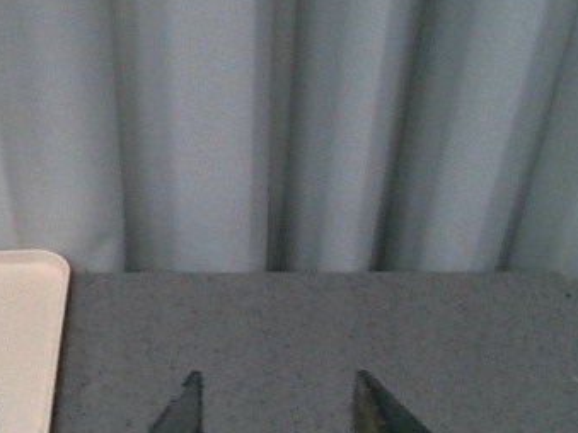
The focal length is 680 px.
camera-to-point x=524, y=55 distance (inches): 20.2
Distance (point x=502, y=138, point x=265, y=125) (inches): 7.3
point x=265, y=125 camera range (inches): 20.7
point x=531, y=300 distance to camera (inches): 22.9
